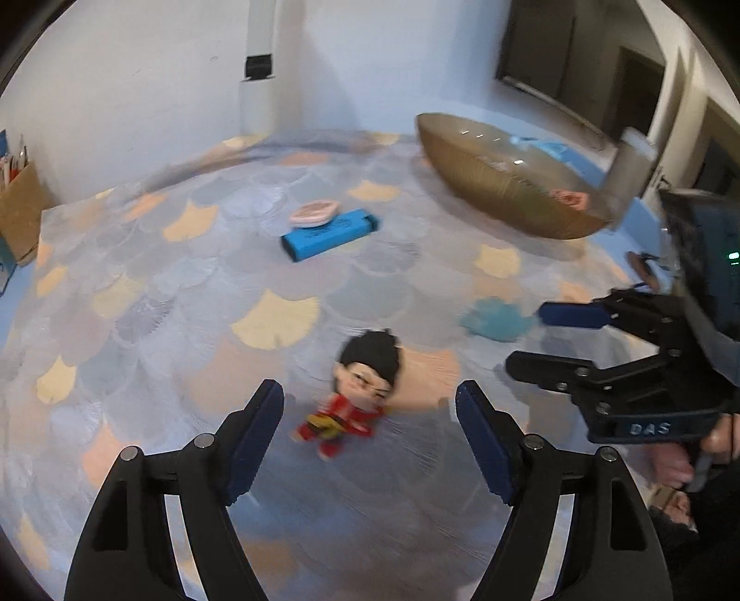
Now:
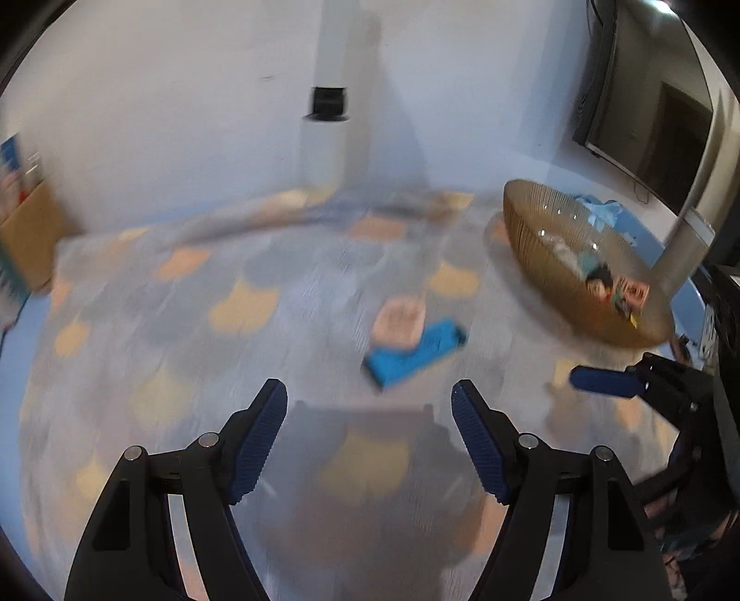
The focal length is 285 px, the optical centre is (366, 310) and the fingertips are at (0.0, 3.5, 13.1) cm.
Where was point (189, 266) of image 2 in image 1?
[150, 206]
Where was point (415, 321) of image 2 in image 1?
[327, 208]
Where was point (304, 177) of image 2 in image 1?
[243, 129]
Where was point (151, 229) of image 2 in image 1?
[119, 186]
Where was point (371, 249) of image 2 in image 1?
[296, 171]
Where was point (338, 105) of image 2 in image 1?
[267, 68]
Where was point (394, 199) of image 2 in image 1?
[319, 137]
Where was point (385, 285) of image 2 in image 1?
[306, 193]
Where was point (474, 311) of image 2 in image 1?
[391, 210]
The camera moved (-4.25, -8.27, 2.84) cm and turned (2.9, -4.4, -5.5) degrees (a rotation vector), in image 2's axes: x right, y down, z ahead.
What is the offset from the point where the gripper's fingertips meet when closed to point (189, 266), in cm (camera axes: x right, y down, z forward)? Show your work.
In image 1: (150, 206)
Lens distortion: too large to triangulate
Depth ≈ 22.3 cm
Right of the camera ≈ -16.2 cm
Down from the camera ≈ -4.0 cm
Offset = (right, down, depth) − fingertips = (-16.2, -4.0, 22.3) − (0.0, 3.5, 13.1) = (-16.2, -7.5, 9.2) cm
Would the fingertips close on that exact spot? no
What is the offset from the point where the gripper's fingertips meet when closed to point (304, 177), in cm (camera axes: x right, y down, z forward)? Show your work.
In image 1: (243, 129)
Lens distortion: too large to triangulate
Depth ≈ 25.7 cm
Right of the camera ≈ -6.2 cm
Down from the camera ≈ -13.2 cm
Offset = (right, down, depth) − fingertips = (-6.2, -13.2, 25.7) − (0.0, 3.5, 13.1) = (-6.2, -16.7, 12.6) cm
Would the fingertips close on that exact spot? no
